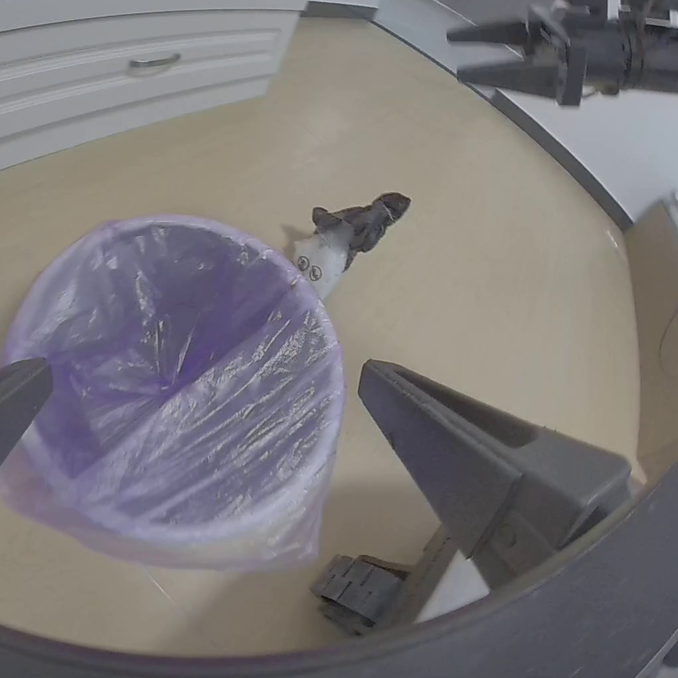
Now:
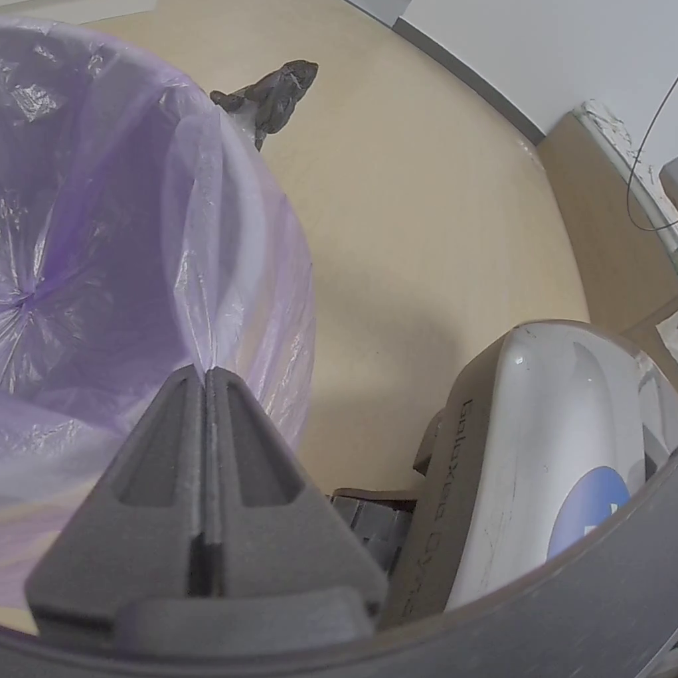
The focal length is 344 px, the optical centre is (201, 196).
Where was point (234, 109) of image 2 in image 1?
[332, 227]
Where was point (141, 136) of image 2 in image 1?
[277, 326]
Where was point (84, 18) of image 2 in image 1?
[203, 107]
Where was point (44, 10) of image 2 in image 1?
[170, 102]
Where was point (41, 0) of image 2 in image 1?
[169, 94]
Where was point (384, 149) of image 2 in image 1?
[466, 252]
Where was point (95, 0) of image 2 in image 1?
[214, 92]
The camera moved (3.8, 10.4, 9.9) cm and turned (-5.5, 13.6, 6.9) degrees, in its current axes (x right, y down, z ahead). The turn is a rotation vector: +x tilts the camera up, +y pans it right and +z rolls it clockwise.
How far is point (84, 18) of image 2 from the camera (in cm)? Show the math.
Same point in image 1: (203, 107)
Lens distortion: too large to triangulate
Depth by eye ≈ 67.5 cm
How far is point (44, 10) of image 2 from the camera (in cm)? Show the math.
Same point in image 1: (170, 102)
Lens distortion: too large to triangulate
Depth by eye ≈ 58.1 cm
